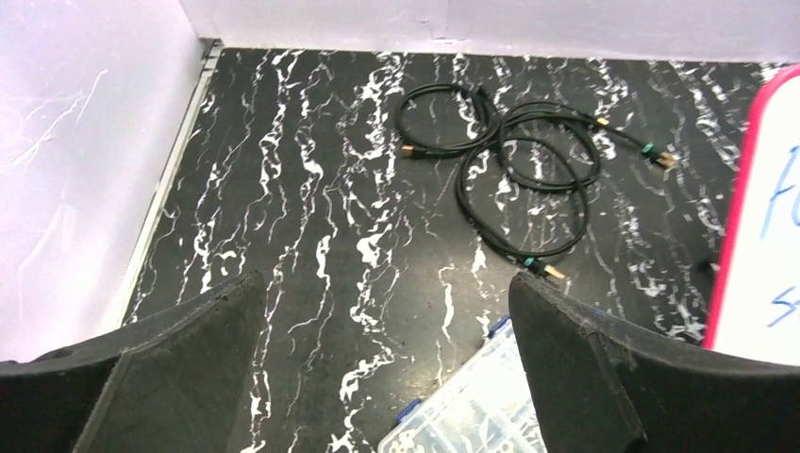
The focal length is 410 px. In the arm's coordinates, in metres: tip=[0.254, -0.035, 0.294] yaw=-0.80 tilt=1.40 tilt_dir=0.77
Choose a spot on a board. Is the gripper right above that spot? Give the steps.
Board: pixel (754, 313)
Spot straight below the gripper: (387, 394)
Error right in the picture ≈ 0.289 m
Error up in the picture ≈ 0.042 m
Picture right, in the arm's axes = (cos(yaw), sin(yaw)) = (cos(-0.80), sin(-0.80)) = (0.697, -0.717)
Picture up, in the arm's axes = (-sin(yaw), cos(yaw)) = (0.717, 0.697)
Move = error right × picture right + error up × picture up = 0.289 × (0.697, -0.717) + 0.042 × (0.717, 0.697) = (0.232, -0.178) m
Goal = tip + move = (0.254, -0.035) + (0.232, -0.178) = (0.486, -0.213) m
Length of the move = √(0.232² + (-0.178)²) = 0.292 m
Lined up (within 0.02 m)? 0.292 ≥ 0.02, so no
